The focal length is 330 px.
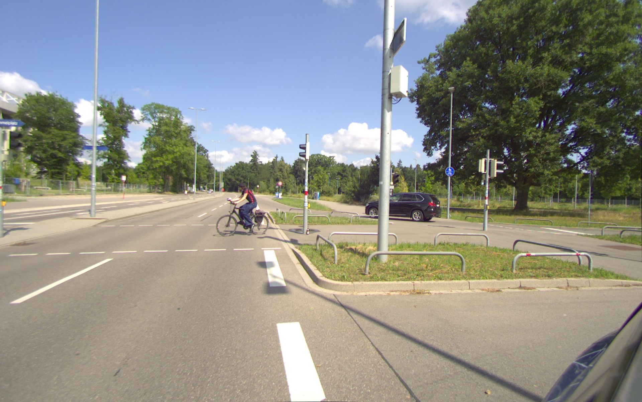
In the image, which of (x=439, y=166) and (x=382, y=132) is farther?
(x=439, y=166)

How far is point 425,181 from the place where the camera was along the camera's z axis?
62.5m

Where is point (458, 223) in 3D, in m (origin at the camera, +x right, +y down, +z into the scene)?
(7.66, 1.39, 17.95)

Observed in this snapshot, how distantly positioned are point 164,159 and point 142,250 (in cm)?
7898

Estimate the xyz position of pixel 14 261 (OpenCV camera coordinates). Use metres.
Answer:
(-6.22, 1.26, 6.82)

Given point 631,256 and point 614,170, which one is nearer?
point 631,256

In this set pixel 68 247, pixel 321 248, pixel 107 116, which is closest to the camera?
pixel 321 248

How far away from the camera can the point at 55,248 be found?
8.28m

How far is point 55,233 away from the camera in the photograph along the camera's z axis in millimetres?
11144

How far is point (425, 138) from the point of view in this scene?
3249cm

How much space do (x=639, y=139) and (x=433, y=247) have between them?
83.5 feet

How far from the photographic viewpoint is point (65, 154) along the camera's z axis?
65501 mm

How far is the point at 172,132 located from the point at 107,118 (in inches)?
512

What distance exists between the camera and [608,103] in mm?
23044

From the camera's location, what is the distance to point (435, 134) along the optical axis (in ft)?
126

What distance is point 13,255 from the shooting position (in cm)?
727

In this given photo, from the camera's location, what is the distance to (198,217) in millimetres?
18260

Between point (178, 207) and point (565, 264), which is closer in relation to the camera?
point (565, 264)

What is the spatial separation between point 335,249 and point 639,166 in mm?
32548

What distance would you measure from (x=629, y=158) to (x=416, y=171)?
4226 cm

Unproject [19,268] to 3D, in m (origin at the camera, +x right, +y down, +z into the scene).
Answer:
(-5.44, 1.26, 6.07)

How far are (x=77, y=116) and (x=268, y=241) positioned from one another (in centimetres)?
8862

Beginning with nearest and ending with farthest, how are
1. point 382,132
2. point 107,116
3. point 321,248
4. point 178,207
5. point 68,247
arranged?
point 382,132 < point 321,248 < point 68,247 < point 178,207 < point 107,116
